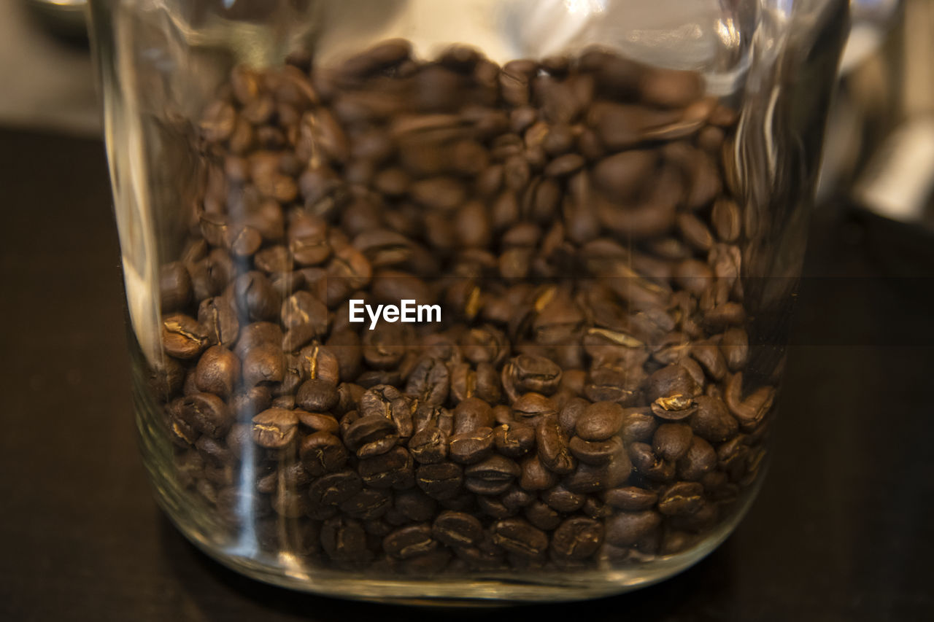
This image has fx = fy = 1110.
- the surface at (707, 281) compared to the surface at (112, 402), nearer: The surface at (707, 281).
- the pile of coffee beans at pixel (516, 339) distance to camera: 24cm.
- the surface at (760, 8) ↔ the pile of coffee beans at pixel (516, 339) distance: 8cm.
